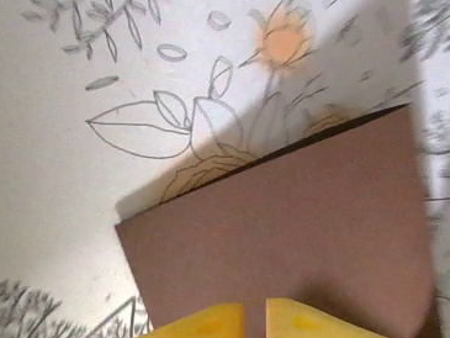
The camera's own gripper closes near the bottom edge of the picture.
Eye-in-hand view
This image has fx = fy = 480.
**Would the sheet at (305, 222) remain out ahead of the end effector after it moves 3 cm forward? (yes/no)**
Yes

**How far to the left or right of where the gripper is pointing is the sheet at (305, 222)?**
Right: 1.5 cm

